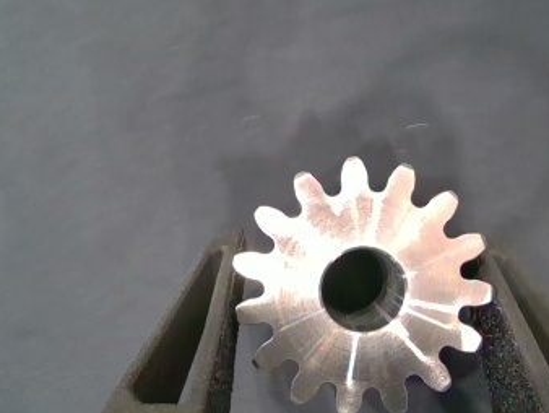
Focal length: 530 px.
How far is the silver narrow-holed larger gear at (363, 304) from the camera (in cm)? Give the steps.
Physical size: about 4.4 cm
Opposite edges: (358, 158), (366, 388)
Size in the image = sqrt((366 - 358)^2 + (388 - 158)^2) = 230 px
Distance = focal length * physical size / size in the image = 530 * 4.4 / 230 = 10.1 cm
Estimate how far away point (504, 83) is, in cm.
12.6
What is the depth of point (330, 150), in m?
0.129
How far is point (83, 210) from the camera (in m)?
0.133
